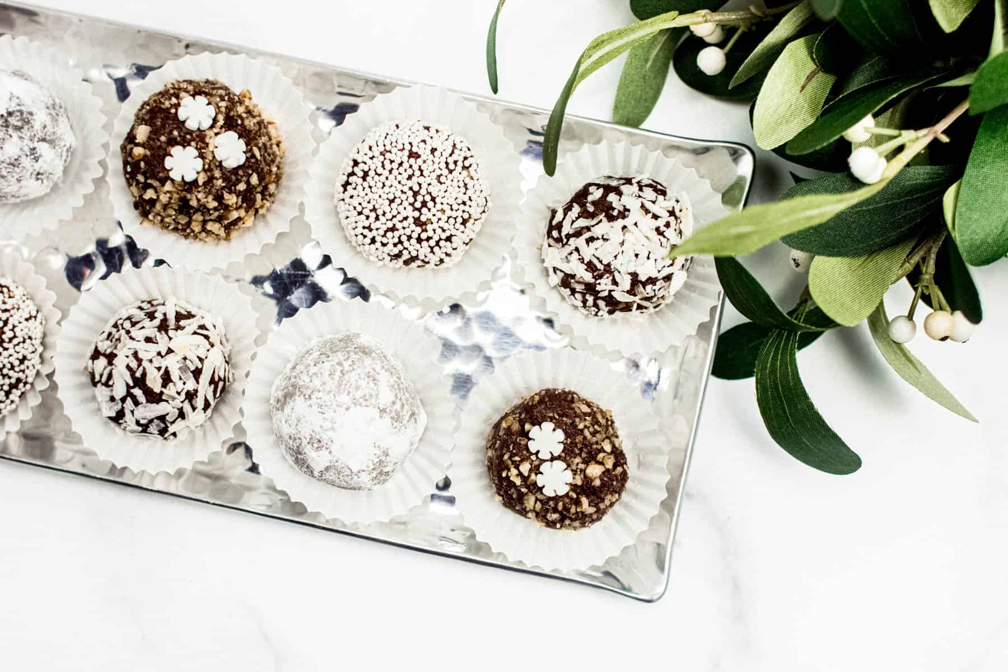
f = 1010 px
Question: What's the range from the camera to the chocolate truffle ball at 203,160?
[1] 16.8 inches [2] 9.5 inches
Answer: 2

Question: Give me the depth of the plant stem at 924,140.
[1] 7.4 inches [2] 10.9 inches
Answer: 1

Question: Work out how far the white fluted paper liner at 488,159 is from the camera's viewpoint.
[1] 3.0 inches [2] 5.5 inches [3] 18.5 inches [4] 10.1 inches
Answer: 4

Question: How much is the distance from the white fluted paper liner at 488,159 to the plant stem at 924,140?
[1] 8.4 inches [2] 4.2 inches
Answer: 2

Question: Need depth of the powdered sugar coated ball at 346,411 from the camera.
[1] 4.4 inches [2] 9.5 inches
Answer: 2

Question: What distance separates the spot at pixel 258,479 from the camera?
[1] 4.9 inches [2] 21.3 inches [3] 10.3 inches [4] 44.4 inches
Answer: 3

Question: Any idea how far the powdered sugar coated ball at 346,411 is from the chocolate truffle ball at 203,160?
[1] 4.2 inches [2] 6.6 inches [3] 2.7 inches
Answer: 3

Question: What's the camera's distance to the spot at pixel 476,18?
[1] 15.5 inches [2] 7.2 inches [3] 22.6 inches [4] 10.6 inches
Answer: 4

